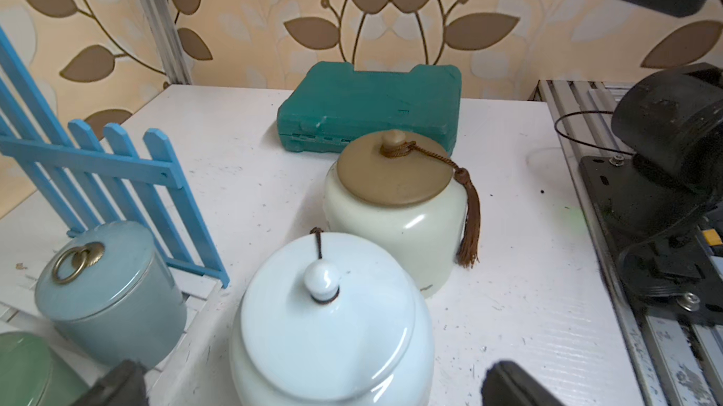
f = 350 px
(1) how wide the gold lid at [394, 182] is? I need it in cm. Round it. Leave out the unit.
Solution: 8
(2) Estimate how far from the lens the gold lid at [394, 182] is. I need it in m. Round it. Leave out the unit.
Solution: 0.28
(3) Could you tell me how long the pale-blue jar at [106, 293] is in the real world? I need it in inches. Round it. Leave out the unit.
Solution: 4
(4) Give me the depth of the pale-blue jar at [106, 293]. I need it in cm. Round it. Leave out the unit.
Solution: 23
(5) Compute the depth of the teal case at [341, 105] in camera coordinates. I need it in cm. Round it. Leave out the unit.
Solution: 49
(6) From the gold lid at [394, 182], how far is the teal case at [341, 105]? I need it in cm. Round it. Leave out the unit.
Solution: 23
